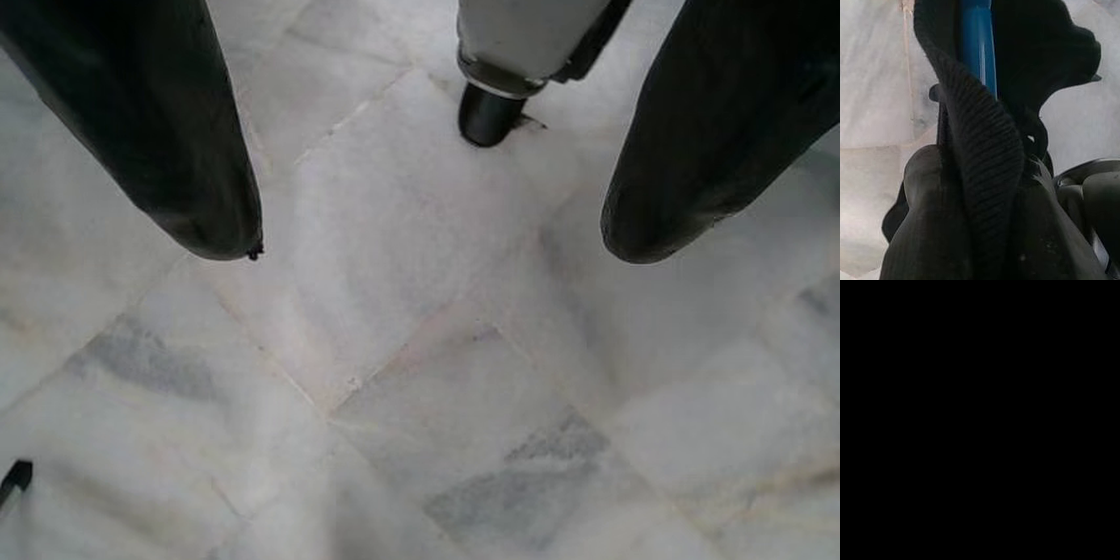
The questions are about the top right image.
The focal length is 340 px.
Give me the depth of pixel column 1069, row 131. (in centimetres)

about 64.8 cm

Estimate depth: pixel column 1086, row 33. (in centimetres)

about 14.2 cm

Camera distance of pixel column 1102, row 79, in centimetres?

about 65.0 cm

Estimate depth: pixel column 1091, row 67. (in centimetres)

about 15.2 cm

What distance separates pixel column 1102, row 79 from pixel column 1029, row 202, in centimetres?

about 63.7 cm

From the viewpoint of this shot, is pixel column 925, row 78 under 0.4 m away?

no

